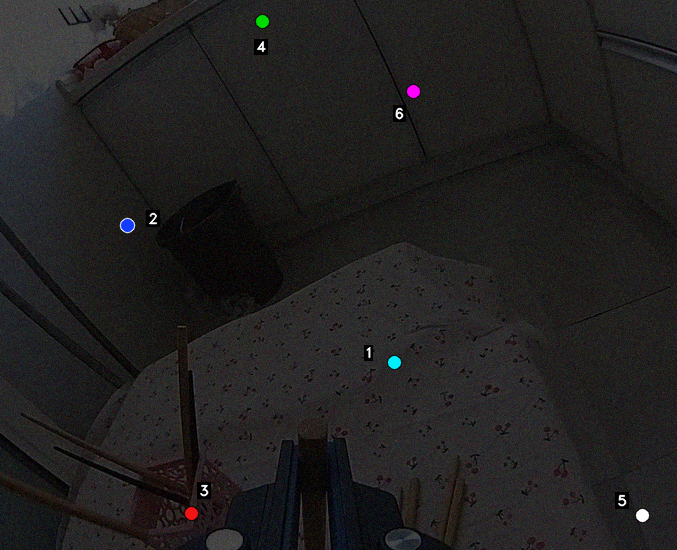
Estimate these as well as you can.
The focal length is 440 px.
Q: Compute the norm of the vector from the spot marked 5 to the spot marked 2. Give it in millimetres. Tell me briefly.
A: The distance is about 1305 mm.
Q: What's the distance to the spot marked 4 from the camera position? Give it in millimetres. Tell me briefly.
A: It's 998 mm away.
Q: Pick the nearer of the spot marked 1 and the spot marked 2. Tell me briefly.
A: Looks like the spot marked 1.
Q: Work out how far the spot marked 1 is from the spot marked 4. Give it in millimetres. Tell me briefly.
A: Somewhere around 958 mm.
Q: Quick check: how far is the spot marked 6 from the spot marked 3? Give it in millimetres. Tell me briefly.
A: Around 1122 mm, point to point.
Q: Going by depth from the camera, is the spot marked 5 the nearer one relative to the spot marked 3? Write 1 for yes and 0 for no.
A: 0
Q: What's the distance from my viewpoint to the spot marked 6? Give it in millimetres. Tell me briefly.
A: About 1122 mm.
